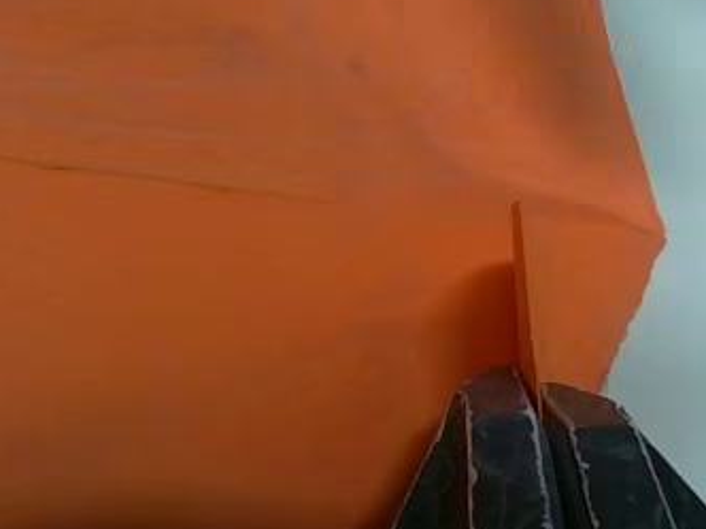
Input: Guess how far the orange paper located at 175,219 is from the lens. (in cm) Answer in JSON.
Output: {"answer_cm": 10.1}
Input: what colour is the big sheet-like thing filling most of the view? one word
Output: Orange
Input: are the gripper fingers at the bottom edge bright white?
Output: No, the gripper fingers are dark, nearly black.
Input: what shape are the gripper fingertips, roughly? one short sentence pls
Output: They taper towards blunt, narrow tips.
